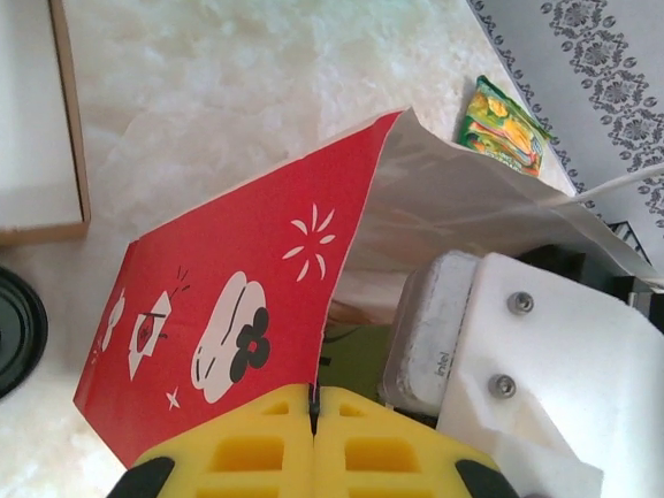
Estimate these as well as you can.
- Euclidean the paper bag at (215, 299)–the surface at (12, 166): 23.9 centimeters.
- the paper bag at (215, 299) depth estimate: 15.2 centimeters.
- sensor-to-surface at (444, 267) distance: 11.2 centimeters.
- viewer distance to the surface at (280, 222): 13.1 centimeters.
